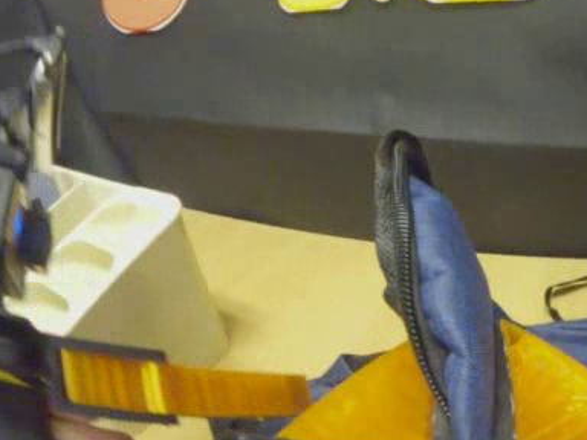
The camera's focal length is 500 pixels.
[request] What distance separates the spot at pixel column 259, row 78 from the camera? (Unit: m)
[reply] 0.695m
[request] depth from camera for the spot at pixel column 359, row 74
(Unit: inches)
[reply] 23.4in
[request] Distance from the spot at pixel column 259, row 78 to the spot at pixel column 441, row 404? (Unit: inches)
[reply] 26.0in
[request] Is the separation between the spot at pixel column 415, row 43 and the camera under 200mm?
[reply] no
